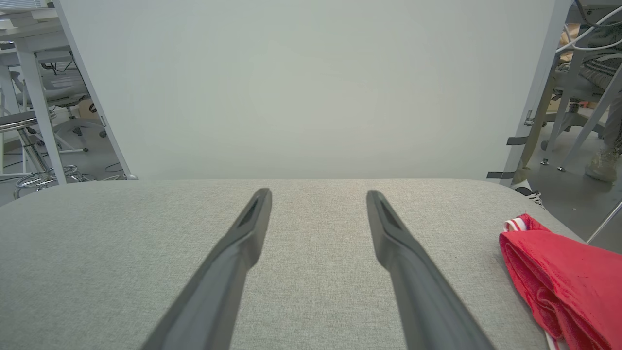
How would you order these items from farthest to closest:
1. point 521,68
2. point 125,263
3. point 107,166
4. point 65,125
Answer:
point 65,125, point 107,166, point 521,68, point 125,263

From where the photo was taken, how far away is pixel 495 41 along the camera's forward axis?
48.2 centimetres

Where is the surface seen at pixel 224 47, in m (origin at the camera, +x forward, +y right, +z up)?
(0.588, -0.214, 0.312)

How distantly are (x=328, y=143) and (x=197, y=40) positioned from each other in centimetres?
42.3

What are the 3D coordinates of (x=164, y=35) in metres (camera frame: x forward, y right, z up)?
(0.598, -0.373, 0.355)

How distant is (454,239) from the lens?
0.304 meters

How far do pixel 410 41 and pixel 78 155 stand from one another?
103.38 inches

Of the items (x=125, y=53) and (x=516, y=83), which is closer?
(x=516, y=83)

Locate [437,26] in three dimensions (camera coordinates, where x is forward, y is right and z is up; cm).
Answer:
(48.9, 26.5, 30.8)

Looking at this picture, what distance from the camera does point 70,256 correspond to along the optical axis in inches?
12.08

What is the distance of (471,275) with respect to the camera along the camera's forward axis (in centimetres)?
25.4

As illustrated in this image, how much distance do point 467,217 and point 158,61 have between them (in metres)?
0.794

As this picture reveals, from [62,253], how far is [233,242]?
40.3cm

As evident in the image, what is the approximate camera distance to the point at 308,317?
222mm

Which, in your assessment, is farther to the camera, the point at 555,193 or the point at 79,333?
the point at 555,193

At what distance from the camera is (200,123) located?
2.289 feet

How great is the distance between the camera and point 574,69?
3.862 feet

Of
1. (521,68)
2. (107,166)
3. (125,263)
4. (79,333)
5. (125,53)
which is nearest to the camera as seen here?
(79,333)

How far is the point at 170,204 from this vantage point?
0.412 meters

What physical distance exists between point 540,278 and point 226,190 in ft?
1.469

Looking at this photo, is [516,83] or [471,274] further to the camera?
[516,83]

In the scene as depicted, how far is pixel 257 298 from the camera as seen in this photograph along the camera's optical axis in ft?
0.788

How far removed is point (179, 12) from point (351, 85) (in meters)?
0.456
